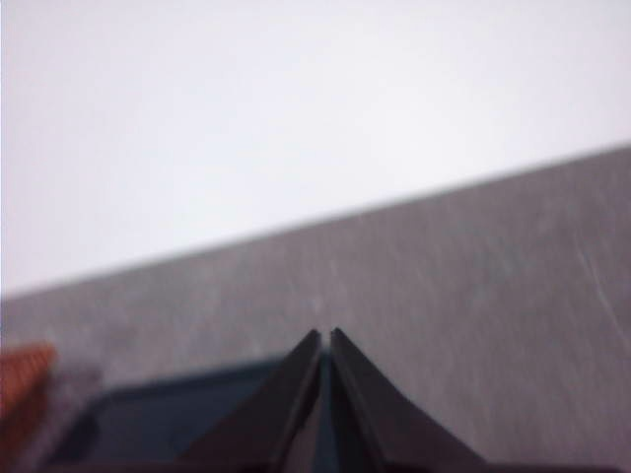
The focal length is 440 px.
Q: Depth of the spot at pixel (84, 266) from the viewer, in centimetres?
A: 82.0 centimetres.
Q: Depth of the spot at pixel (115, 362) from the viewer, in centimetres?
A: 51.1 centimetres.
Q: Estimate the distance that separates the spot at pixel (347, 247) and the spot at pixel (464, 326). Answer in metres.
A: 0.253 metres.
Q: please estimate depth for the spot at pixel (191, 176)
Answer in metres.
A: 0.735 metres.
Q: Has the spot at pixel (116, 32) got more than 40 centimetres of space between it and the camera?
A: Yes.
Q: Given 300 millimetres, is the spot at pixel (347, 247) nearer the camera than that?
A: No.
